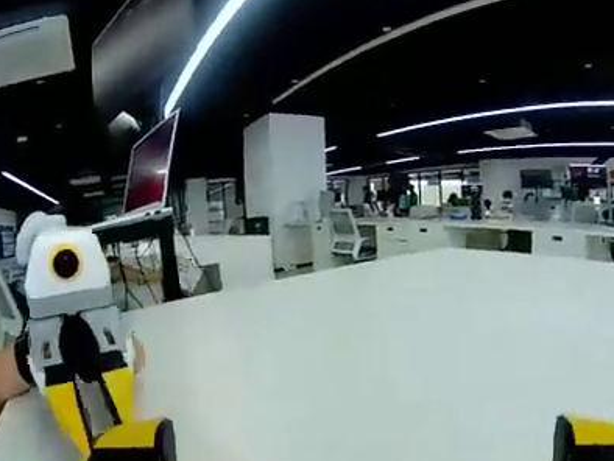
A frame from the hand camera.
Q: Depth to pixel <178, 111>, please. Give it in m. Leave out the unit.
A: 0.74
Q: Could you estimate how far pixel <267, 268> is from the camera? Give it in m. Leave out the unit.
A: 2.24
Q: Calculate the distance from pixel <175, 424> to pixel <561, 94>. Give it in m. Leave out the unit.
A: 5.15
Q: How much is the distance from pixel <441, 298> to pixel <178, 111>? Give it in m. Leave out the unit.
A: 0.72
Q: what depth is pixel <441, 298> at
Give it in m. Leave out the unit.
A: 0.48
Q: Please compare pixel <561, 94> and pixel <175, 424> and say which is nearer to the camera.
A: pixel <175, 424>
Q: Please report the distance between the lens and pixel <368, 45>. Give it in m. Leave out the unit.
A: 3.21
